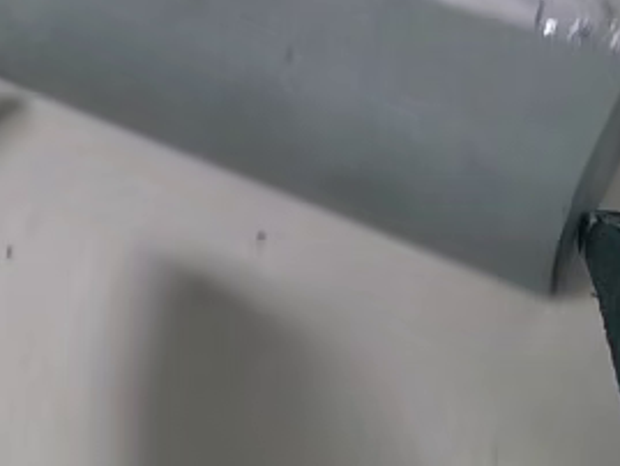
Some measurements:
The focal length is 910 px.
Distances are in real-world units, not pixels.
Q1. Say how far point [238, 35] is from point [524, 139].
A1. 3.8 cm

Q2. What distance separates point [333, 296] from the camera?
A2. 12.0 cm

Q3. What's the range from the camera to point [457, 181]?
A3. 10.7 cm

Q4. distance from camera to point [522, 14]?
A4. 13.6 cm

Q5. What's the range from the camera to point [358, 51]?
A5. 11.1 cm

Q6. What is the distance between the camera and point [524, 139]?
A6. 10.3 cm

